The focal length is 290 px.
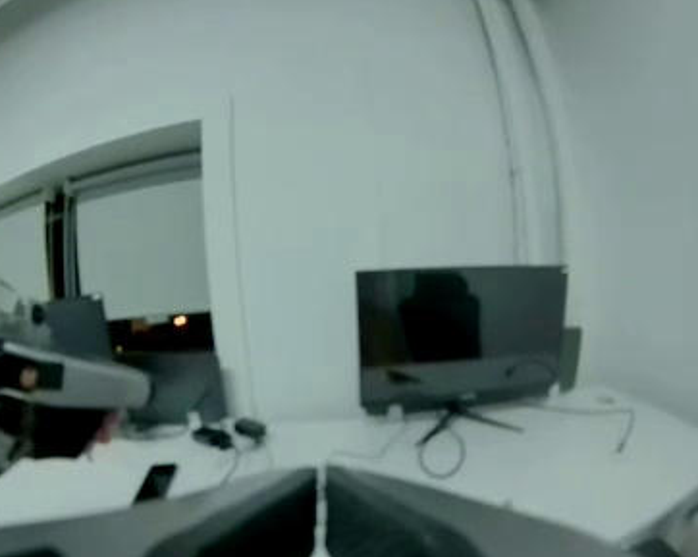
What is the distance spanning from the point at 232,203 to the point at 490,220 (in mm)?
877

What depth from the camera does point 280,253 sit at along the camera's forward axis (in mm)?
914

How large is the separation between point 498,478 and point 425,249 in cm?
70.4

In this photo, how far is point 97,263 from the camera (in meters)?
0.999

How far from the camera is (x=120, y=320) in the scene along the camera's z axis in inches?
39.28

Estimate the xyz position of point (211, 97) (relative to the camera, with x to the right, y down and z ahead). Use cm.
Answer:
(-45.4, -64.3, 88.5)

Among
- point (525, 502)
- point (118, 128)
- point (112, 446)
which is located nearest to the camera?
point (525, 502)

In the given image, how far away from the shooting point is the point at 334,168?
0.944m

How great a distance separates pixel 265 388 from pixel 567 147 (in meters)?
1.421

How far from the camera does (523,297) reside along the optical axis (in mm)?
732

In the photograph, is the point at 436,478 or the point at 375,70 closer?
the point at 436,478

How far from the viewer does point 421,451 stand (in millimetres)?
644

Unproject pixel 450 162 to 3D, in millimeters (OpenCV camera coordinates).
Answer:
(354, -409, 995)

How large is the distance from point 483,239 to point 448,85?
59.3cm

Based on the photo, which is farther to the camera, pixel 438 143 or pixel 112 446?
pixel 438 143

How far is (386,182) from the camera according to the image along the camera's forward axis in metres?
0.966

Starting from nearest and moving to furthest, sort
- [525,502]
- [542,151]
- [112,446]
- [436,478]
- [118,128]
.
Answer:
[525,502], [436,478], [112,446], [118,128], [542,151]

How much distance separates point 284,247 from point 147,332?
27.20 inches

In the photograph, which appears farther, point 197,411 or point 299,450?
point 197,411

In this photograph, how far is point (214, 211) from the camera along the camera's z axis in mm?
870

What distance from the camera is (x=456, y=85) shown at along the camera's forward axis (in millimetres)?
1011

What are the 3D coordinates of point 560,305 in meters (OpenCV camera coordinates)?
(0.603, 0.057, 0.743)

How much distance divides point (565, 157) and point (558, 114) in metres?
0.179
